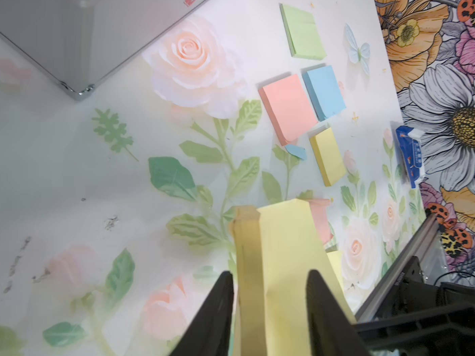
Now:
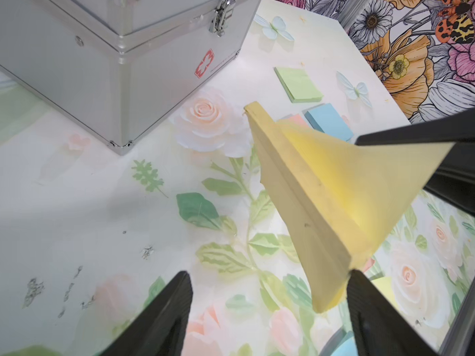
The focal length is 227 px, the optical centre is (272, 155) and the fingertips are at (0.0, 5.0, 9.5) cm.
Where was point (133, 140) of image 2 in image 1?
[94, 83]
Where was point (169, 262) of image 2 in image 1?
[136, 234]
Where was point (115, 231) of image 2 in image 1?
[71, 197]
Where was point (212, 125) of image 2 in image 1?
[198, 73]
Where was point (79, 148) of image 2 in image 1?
[15, 82]
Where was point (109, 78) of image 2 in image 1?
[64, 14]
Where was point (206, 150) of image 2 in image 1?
[187, 105]
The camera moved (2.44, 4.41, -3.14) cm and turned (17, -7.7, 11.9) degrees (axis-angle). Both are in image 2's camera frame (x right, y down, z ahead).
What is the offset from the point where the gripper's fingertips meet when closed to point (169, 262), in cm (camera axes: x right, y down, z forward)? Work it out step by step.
In image 1: (136, 234)
Lens distortion: small
Without the rotation = (136, 234) rotated by (-17, 7.7, -11.9) degrees = (182, 340)
Disparity in y = 340 - 262 = 78 px
Pixels from centre = 340 - 155 = 185 px
Depth = (focal length × move down - pixels from centre × move ahead) / disparity = (227 × 4.41 - 185 × (-3.14)) / 78 = (1001.07 - (-580.9)) / 78 = 1581.97 / 78 = 20.3 cm
Right of the camera ≈ -9.2 cm
Down from the camera ≈ 8.9 cm
From the fingertips = (right, down, depth) - fingertips = (-9.2, 8.9, 20.3) - (0.0, 5.0, 9.5) = (-9.2, 3.9, 10.8) cm
Between the fingers? no
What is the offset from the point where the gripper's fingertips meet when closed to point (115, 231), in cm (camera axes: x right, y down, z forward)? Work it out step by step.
In image 1: (71, 197)
Lens distortion: small
Without the rotation = (71, 197) rotated by (-17, 7.7, -11.9) degrees = (118, 304)
Disparity in y = 304 - 231 = 73 px
Pixels from centre = 304 - 155 = 149 px
Depth = (focal length × move down - pixels from centre × move ahead) / disparity = (227 × 4.41 - 149 × (-3.14)) / 73 = (1001.07 - (-467.86)) / 73 = 1468.93 / 73 = 20.1 cm
Right of the camera ≈ -13.9 cm
Down from the camera ≈ 6.2 cm
From the fingertips = (right, down, depth) - fingertips = (-13.9, 6.2, 20.1) - (0.0, 5.0, 9.5) = (-13.9, 1.2, 10.6) cm
Between the fingers? no
